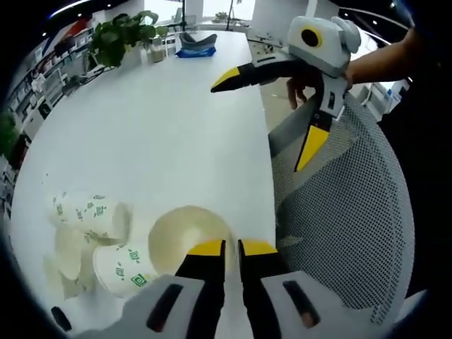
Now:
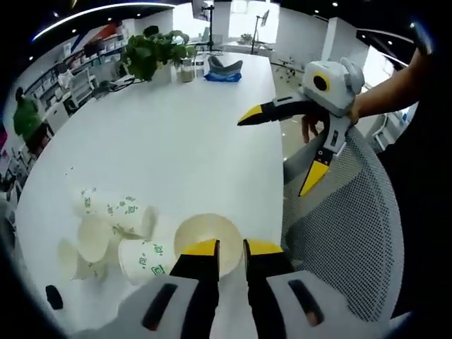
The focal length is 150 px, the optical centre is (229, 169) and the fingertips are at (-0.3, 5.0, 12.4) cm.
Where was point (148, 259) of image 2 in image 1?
[125, 269]
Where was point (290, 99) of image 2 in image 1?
[273, 59]
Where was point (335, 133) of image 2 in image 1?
[331, 95]
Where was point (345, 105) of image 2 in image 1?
[340, 64]
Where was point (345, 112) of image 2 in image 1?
[340, 72]
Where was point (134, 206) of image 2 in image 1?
[102, 206]
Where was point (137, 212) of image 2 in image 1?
[106, 213]
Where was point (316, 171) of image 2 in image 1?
[314, 138]
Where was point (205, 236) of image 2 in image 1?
[187, 233]
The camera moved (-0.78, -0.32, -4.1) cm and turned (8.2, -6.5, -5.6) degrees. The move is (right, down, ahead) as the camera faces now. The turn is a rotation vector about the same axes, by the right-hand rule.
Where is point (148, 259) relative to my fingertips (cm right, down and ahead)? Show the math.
Same point in image 1: (125, 269)
Lens distortion: too large to triangulate
Estimated depth: about 13.8 cm
Right of the camera: about -9.9 cm
Down from the camera: about 11.0 cm
Offset = (right, down, depth) - fingertips = (-9.9, 11.0, 13.8) - (-0.3, 5.0, 12.4) = (-9.6, 6.0, 1.4) cm
Is that point where the fingertips would close? no
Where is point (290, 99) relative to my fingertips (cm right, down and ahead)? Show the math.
Same point in image 1: (273, 59)
Lens distortion: too large to triangulate
Estimated depth: about 21.0 cm
Right of the camera: about 9.9 cm
Down from the camera: about -11.2 cm
Offset = (right, down, depth) - fingertips = (9.9, -11.2, 21.0) - (-0.3, 5.0, 12.4) = (10.2, -16.2, 8.6) cm
Is that point where the fingertips would close? no
